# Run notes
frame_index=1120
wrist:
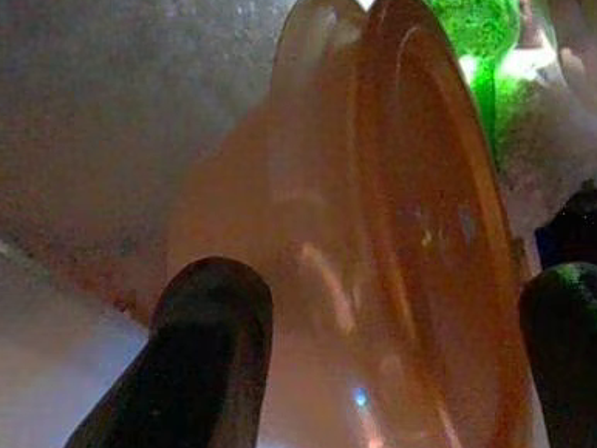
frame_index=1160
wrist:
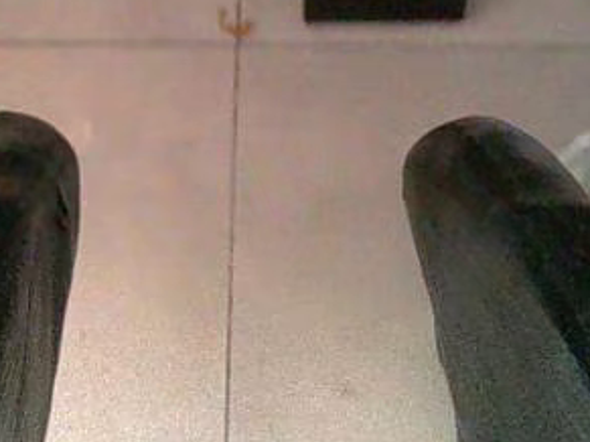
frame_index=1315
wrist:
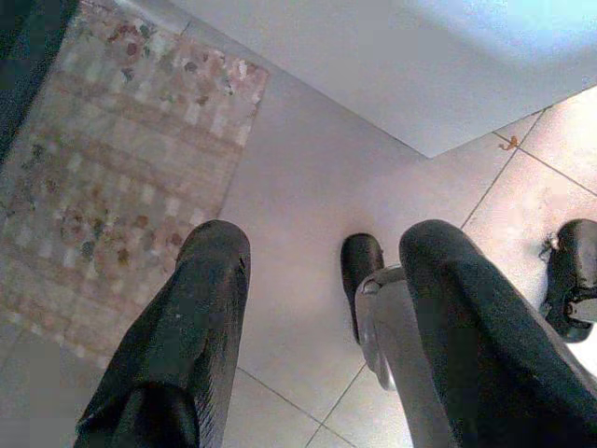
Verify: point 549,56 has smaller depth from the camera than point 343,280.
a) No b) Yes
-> b
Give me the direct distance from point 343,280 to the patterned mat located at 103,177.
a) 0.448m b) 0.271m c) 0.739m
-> a
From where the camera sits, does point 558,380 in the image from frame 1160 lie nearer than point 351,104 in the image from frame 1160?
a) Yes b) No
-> a
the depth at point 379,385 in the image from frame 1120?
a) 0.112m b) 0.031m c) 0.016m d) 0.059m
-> a
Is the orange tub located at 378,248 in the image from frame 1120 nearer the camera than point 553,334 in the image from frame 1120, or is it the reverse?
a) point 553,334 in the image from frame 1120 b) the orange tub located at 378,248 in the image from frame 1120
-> a
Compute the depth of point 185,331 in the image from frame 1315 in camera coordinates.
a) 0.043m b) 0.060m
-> b
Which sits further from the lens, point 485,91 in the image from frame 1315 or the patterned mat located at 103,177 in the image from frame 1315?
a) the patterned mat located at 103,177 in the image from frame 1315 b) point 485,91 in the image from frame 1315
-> a
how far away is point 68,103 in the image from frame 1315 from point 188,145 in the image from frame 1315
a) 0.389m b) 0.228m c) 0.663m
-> b
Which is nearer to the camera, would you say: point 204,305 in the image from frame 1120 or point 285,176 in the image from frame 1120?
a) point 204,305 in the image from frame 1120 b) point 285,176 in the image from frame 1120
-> a
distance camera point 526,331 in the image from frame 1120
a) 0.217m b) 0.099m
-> b
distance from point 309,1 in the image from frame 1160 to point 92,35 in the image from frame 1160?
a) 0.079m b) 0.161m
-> b
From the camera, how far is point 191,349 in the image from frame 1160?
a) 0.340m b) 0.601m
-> b
